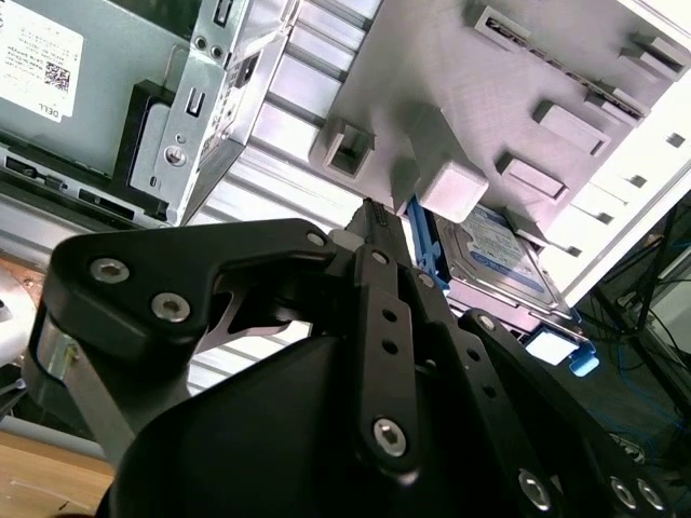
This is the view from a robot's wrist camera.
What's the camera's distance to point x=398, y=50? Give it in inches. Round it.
Approximately 12 in
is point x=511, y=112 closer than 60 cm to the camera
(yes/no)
Yes
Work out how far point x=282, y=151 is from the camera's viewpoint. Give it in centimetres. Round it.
Approximately 36 cm
